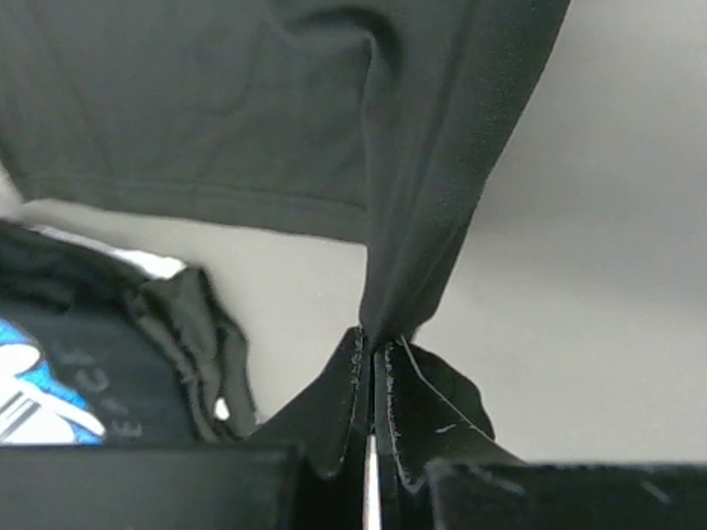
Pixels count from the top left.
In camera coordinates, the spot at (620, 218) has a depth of 22.4 centimeters.
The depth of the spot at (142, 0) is 27.4 centimeters.
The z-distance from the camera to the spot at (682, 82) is 18.5 centimeters.
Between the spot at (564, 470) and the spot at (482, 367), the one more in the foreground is the spot at (564, 470).
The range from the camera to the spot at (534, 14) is 19.3 centimeters.
